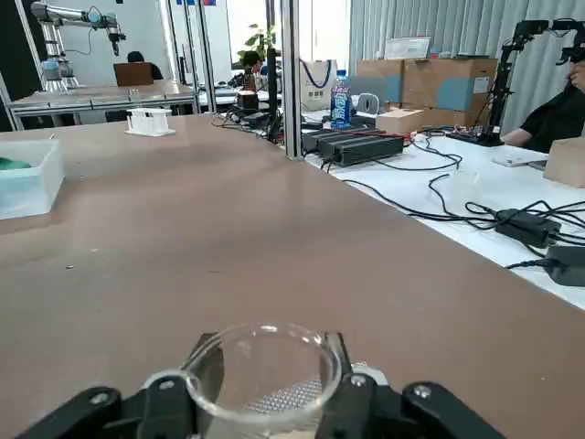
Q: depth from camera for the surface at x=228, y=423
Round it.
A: About 4 inches.
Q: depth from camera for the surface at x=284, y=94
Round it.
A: About 39 inches.
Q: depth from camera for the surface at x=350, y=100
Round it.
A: About 58 inches.
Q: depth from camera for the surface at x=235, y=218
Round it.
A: About 27 inches.
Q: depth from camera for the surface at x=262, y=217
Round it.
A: About 27 inches.
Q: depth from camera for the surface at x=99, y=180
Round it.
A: About 37 inches.
